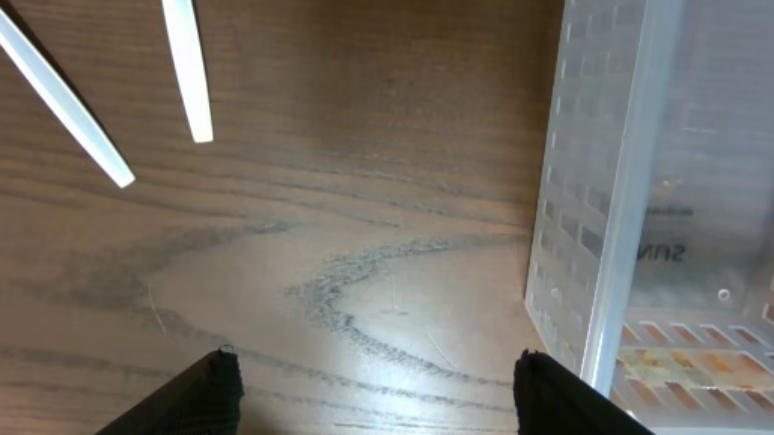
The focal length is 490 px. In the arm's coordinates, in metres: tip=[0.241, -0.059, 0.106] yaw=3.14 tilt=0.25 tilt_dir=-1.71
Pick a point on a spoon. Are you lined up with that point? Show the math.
Spoon: pixel (32, 62)
Where the gripper would land: (361, 227)
Offset right in the image ≈ -0.131 m
Offset up in the image ≈ 0.068 m
Image right, in the arm's axes = (cos(yaw), sin(yaw)) = (cos(3.14), sin(3.14)) = (-1.000, 0.002)
Image up, in the arm's axes = (-sin(yaw), cos(yaw)) = (-0.002, -1.000)
Move = offset right * image right + offset up * image up = -0.131 * (-1.000, 0.002) + 0.068 * (-0.002, -1.000) = (0.131, -0.068) m
Goal = tip + move = (0.241, -0.059) + (0.131, -0.068) = (0.372, -0.127) m
Length of the move = sqrt(0.131^2 + (-0.068)^2) = 0.148 m
Lined up (within 0.02 m)? 0.148 >= 0.02, so no
